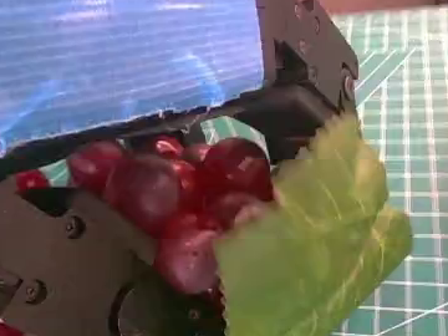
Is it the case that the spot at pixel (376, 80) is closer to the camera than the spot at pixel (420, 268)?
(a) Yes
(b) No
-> (b) No
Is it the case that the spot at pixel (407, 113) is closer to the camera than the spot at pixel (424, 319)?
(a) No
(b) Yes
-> (a) No
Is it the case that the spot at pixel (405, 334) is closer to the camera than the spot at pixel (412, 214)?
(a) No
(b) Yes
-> (b) Yes
